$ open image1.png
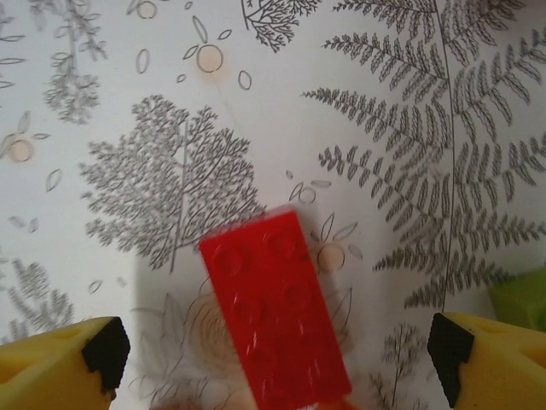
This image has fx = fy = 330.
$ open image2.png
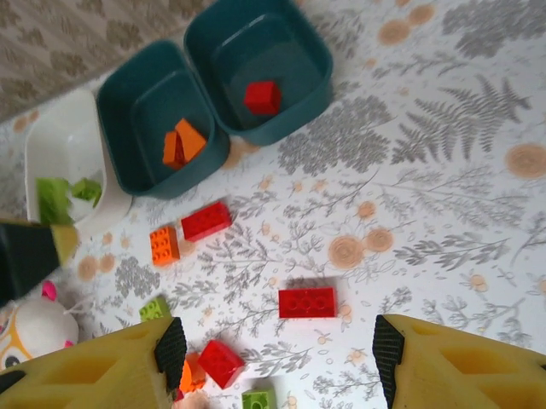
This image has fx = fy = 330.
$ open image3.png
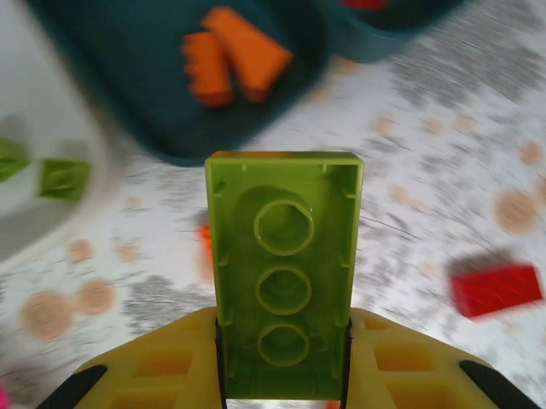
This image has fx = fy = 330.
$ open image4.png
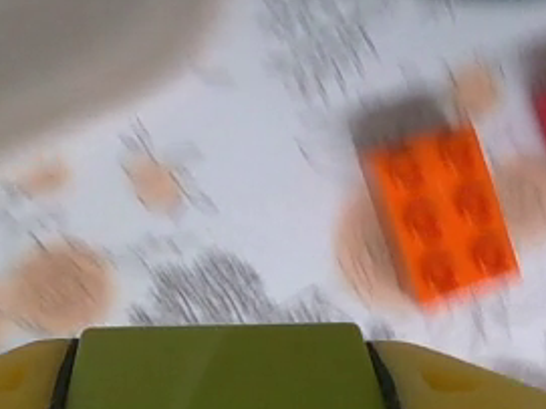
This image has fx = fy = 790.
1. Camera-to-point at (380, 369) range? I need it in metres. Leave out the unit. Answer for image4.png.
0.086
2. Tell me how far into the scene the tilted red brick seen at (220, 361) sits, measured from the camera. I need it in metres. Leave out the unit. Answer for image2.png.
0.385
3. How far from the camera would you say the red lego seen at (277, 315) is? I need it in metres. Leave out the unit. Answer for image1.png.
0.104
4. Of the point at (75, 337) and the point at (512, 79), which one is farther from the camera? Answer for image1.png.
point at (512, 79)
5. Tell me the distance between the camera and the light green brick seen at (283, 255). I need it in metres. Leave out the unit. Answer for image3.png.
0.084
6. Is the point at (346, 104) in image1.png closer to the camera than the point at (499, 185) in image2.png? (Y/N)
Y
